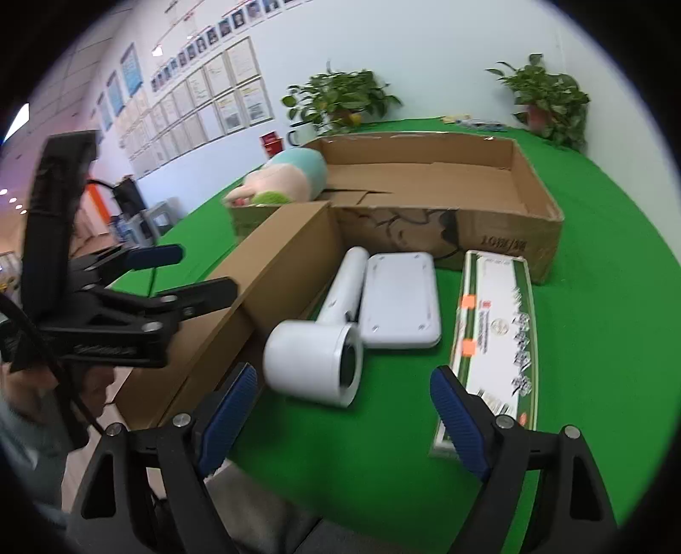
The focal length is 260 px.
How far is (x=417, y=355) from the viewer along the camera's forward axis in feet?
0.64

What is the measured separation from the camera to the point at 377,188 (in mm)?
419

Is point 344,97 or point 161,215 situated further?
point 161,215

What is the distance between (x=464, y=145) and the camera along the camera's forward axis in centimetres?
41.6

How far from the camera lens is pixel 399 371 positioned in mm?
190

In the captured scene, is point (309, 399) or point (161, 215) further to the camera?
point (161, 215)

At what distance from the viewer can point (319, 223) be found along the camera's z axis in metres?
0.24

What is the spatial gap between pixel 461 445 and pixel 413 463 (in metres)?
0.09

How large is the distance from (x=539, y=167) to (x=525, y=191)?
0.29 metres

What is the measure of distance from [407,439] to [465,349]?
0.07 m

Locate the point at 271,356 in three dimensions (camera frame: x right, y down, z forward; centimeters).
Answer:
(-4.7, 4.0, 16.3)

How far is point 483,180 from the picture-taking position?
38.2 centimetres

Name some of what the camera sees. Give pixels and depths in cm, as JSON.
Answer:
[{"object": "long brown carton", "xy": [256, 294], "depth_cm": 19.1}, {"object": "white hair dryer", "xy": [324, 337], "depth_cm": 16.0}, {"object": "long green-and-white box", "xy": [498, 333], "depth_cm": 15.4}, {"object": "wide shallow cardboard box", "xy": [468, 171], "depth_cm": 41.8}, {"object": "plush toy", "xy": [285, 179], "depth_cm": 32.9}]

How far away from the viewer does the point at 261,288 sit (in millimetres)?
196

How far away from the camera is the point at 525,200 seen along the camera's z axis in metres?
0.30

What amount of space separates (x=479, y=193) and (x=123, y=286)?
70.6 centimetres

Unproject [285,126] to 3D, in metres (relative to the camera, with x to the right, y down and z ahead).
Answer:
(-0.348, -1.010, 1.313)

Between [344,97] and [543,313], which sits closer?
[543,313]
